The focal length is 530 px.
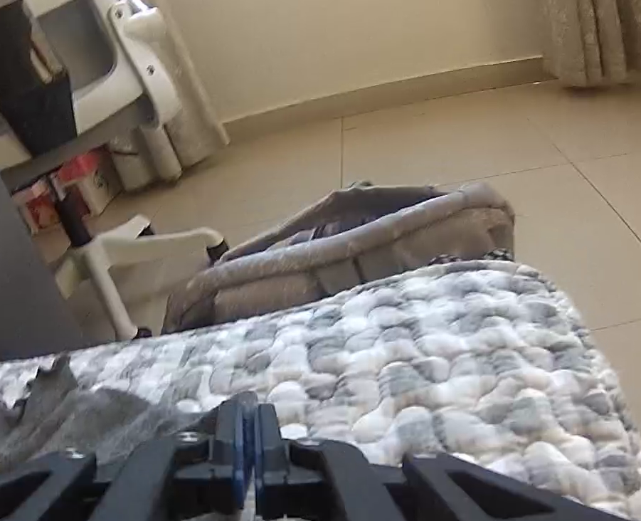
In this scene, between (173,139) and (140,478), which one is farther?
(173,139)

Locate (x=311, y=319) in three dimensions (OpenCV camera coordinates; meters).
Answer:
(-0.004, 0.030, 0.265)

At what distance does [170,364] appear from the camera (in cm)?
25.8

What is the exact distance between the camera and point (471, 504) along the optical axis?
69 millimetres

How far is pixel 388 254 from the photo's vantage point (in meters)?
0.340

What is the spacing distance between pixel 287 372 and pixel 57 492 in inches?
6.22

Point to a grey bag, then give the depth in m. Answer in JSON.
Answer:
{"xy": [350, 241], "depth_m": 0.340}

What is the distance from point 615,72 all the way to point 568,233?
970mm

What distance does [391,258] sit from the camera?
1.112 feet

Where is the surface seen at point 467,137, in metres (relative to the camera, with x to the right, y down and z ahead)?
(0.446, -0.367, 1.513)

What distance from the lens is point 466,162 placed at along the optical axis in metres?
1.368

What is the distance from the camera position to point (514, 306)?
0.779 feet

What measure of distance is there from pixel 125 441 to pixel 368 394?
10.3 centimetres

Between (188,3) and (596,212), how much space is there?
60.62 inches

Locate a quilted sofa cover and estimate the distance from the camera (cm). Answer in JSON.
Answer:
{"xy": [421, 355], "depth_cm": 21.4}

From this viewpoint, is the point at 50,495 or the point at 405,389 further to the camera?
the point at 405,389

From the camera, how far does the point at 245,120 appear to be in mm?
1938

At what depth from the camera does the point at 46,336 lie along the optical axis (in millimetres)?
684

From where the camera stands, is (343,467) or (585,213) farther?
(585,213)
